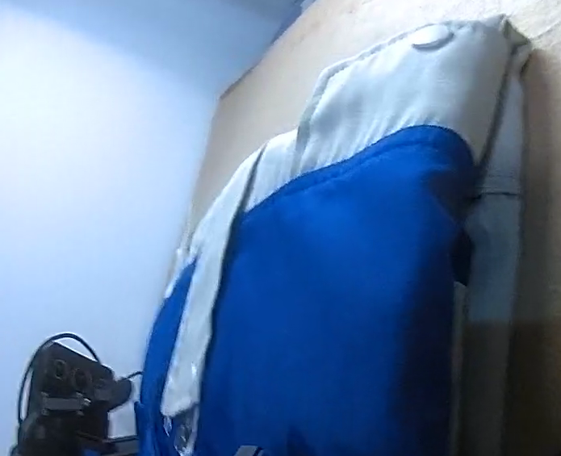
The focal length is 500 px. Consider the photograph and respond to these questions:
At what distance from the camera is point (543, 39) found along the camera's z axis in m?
0.147

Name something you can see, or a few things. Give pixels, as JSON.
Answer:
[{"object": "snap button", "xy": [429, 39]}]

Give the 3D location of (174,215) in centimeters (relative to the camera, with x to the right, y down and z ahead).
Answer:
(-14.6, -2.1, 67.3)

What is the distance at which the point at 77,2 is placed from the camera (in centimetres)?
67.4

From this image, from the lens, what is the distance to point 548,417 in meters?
0.098

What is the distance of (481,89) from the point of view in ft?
0.464

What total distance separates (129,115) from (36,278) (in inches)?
9.98

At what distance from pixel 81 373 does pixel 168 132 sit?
0.396m

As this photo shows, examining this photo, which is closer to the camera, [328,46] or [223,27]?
[328,46]

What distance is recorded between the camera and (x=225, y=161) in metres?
0.589

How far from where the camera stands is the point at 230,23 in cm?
76.7

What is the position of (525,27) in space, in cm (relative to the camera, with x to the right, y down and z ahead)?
(8.6, -8.0, 16.0)

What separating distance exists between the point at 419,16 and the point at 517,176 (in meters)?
0.163

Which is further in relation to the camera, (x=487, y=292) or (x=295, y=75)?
(x=295, y=75)

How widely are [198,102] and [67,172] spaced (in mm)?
215

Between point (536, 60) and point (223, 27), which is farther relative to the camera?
point (223, 27)

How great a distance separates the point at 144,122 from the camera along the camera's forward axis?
68.2 centimetres

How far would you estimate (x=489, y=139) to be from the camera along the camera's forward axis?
0.454ft
